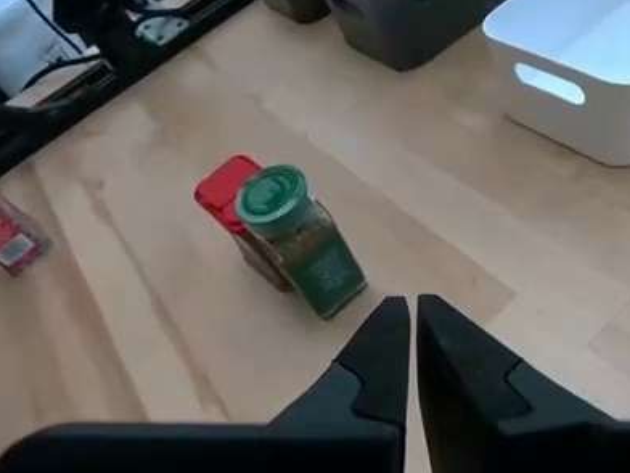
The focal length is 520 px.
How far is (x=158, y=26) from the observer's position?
70.7cm

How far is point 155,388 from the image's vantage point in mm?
386

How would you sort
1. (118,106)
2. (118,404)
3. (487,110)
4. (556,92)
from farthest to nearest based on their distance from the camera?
(118,106) > (487,110) > (118,404) > (556,92)

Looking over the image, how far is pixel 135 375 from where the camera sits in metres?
0.399

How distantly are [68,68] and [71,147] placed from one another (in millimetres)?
185

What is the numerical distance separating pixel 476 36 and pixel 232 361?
0.378 metres

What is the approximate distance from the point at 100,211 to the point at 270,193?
307 mm

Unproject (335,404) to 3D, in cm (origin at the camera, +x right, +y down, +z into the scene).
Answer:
(0.2, 2.0, 6.2)

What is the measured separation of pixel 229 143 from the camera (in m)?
0.535

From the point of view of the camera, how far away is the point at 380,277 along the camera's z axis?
37.0cm

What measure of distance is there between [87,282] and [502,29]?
0.410m

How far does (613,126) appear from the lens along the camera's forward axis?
31.8 cm

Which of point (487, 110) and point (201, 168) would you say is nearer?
point (487, 110)

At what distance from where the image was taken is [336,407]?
61mm

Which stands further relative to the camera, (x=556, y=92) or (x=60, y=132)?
(x=60, y=132)

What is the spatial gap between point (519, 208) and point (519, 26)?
146 millimetres

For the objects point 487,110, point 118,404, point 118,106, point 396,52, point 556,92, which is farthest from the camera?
point 118,106

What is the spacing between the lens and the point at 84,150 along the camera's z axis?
2.075ft

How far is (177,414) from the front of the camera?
36.6cm

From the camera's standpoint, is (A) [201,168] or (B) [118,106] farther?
(B) [118,106]

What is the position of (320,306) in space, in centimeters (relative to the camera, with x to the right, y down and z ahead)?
(0.5, 4.7, 35.3)

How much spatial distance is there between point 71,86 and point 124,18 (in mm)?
118

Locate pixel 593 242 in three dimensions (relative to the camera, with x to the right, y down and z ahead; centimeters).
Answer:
(18.2, 0.4, 32.4)
